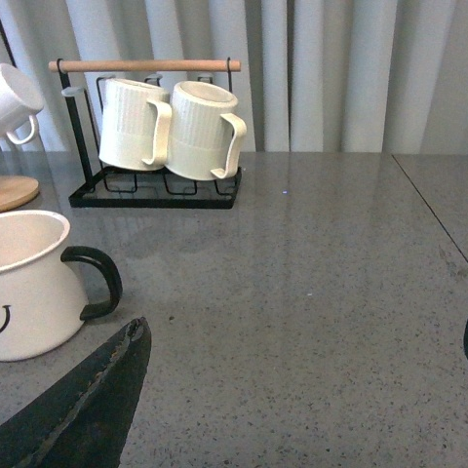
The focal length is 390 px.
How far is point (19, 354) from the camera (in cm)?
27.8
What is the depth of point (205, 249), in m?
0.424
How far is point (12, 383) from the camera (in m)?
0.271
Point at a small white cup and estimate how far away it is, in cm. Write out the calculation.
Pixel: (136, 112)
Edges: (132, 168), (139, 82)
Apparent span = √((139 - 132)² + (168 - 82)²) = 86 px
True span ≈ 9.9 cm
Depth = focal length · true span / apparent span = 390 · 9.9 / 86 = 44.9 cm
